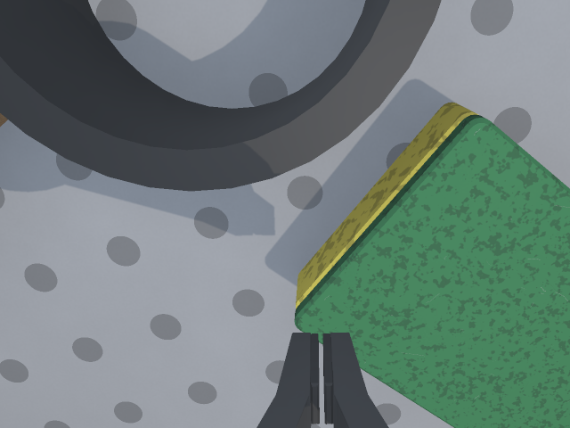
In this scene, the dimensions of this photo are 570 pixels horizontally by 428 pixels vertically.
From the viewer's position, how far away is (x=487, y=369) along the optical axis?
12.5 centimetres

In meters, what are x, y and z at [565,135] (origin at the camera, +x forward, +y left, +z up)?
(0.125, -0.081, 0.023)

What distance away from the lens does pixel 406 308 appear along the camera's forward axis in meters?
0.119

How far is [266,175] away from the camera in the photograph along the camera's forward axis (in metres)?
0.085

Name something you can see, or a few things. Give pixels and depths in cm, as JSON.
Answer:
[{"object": "sponge", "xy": [498, 292], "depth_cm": 11.5}]

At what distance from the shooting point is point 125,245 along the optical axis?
0.485 ft

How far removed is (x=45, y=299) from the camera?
0.517 ft

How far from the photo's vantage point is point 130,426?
178 mm

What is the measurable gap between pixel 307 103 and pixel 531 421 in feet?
0.386

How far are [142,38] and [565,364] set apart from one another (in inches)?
5.83

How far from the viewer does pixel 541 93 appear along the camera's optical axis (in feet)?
0.397

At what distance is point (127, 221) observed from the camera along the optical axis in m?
0.144

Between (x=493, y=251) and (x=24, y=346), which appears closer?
(x=493, y=251)

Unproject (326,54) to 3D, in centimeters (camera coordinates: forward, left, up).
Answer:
(12.1, -1.1, 4.3)

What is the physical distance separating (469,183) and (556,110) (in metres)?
0.043

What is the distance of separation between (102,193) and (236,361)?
0.074 m
